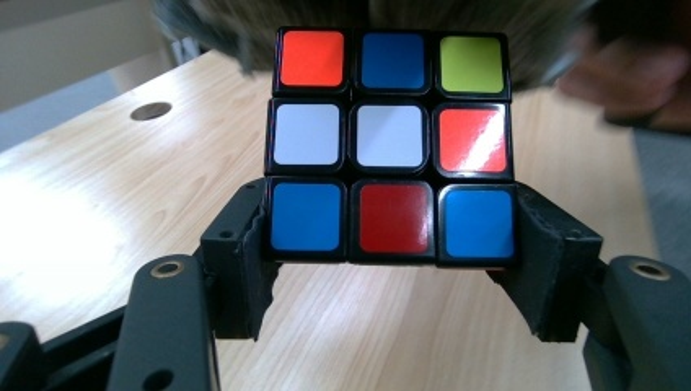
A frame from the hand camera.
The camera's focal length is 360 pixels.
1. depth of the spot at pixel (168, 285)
6.6 cm
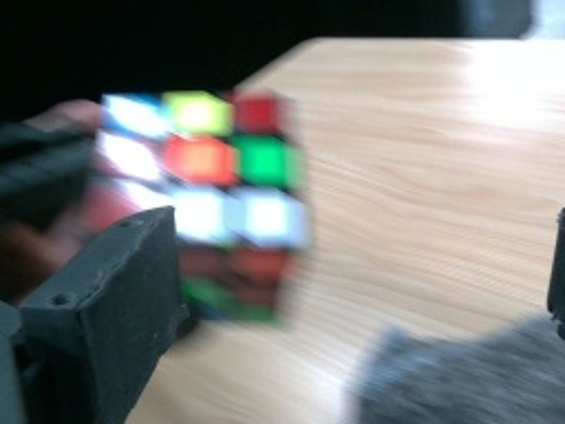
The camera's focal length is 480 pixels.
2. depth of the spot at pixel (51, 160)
19.6 cm
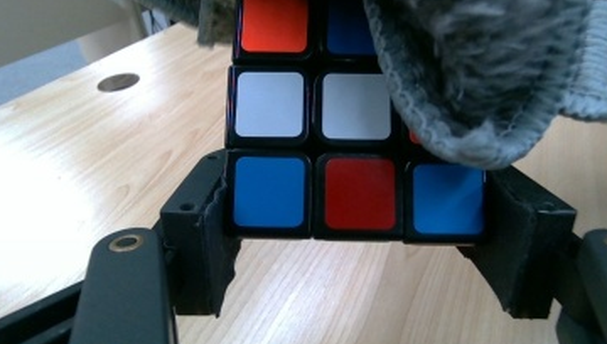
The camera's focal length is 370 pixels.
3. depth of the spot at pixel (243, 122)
8.7 cm
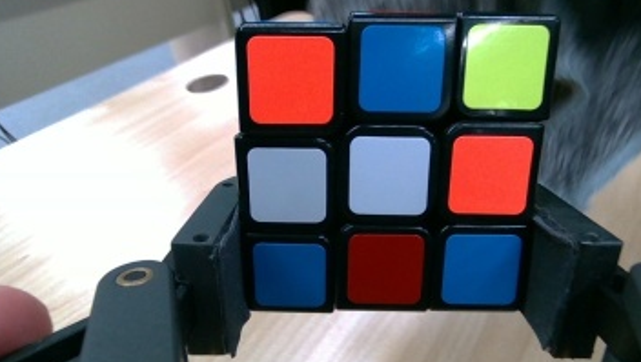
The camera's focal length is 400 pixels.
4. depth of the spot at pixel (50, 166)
36.4 cm
